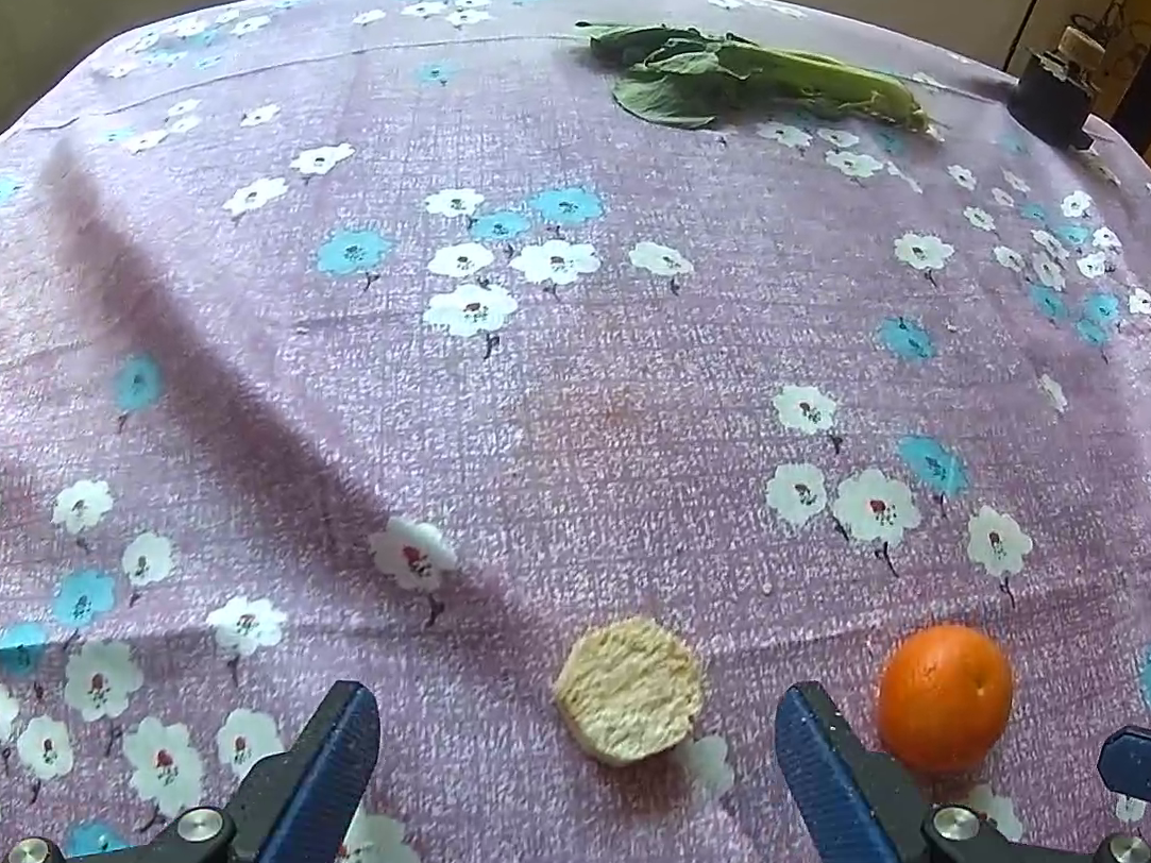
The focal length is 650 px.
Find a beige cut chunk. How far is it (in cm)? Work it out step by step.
Pixel: (630, 689)
Edges: (563, 716), (698, 662)
Span in the image = √((698 - 563)² + (716 - 662)²) = 145 px
Real span ≈ 3.0 cm
Distance from the camera = focal length × real span / span in the image = 650 × 3.0 / 145 = 13.4 cm
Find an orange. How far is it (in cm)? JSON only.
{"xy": [943, 703], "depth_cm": 12.2}
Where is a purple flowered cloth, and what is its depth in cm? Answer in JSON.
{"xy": [323, 343], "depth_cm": 18.4}
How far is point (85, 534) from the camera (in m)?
0.150
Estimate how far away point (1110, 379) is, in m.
0.209
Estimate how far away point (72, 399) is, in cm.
17.0
